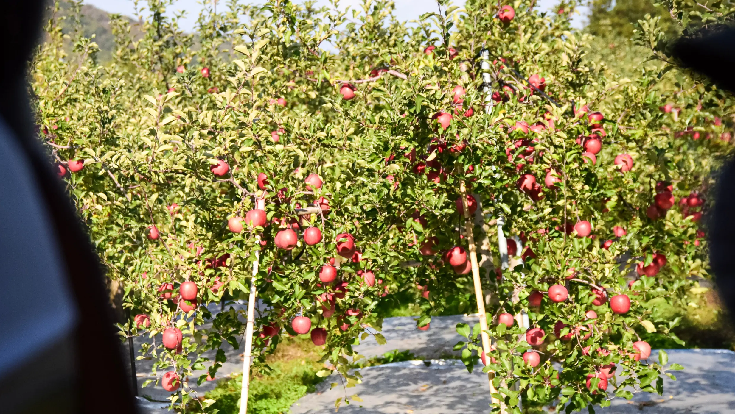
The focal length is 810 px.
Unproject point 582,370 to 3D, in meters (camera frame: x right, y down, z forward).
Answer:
(1.01, 0.78, 3.94)

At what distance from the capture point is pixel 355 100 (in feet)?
14.5

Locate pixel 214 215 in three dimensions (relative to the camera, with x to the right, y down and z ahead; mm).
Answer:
(-725, 40, 3815)

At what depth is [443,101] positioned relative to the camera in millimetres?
3796

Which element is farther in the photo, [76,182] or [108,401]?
[76,182]

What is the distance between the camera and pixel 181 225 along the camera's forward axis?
3.82 metres

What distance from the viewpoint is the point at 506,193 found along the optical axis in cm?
413

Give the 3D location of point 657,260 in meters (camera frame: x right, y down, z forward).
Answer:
(1.45, 0.27, 4.25)

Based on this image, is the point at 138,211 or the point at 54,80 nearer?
the point at 138,211

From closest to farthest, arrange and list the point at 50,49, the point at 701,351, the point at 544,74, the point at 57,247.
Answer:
the point at 57,247 < the point at 544,74 < the point at 50,49 < the point at 701,351

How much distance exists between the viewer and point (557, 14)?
5.78 meters

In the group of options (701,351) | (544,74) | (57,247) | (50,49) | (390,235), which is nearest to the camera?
(57,247)

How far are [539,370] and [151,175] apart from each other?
2.11 m

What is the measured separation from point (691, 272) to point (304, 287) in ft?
6.44

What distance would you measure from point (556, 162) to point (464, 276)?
112 cm

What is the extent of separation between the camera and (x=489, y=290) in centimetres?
510

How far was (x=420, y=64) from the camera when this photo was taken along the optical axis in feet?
13.2

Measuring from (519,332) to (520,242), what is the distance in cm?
77

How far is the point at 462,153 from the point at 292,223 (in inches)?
33.6

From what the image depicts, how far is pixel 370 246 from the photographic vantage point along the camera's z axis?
12.1 feet

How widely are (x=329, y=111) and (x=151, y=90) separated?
107 inches

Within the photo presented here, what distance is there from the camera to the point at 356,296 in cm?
369

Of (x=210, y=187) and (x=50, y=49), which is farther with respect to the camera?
(x=50, y=49)
